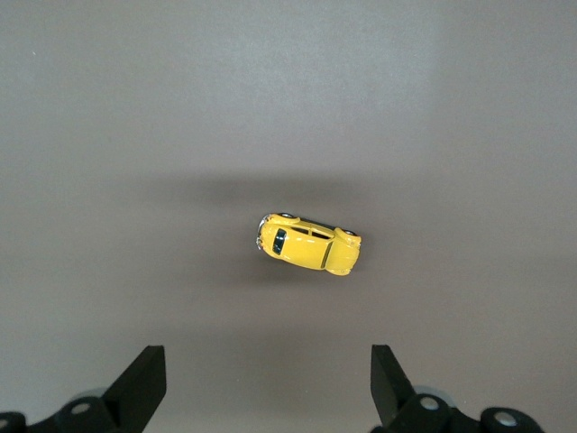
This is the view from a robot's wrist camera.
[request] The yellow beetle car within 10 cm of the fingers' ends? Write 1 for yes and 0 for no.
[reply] 0
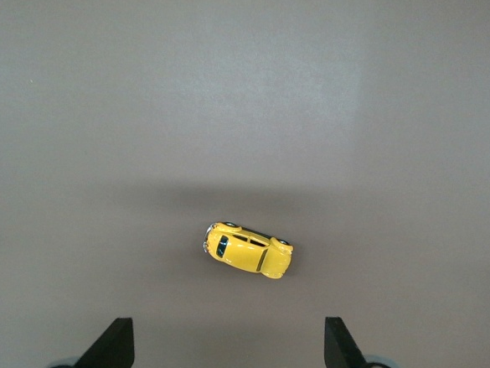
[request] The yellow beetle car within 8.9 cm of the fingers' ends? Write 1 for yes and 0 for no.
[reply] 0
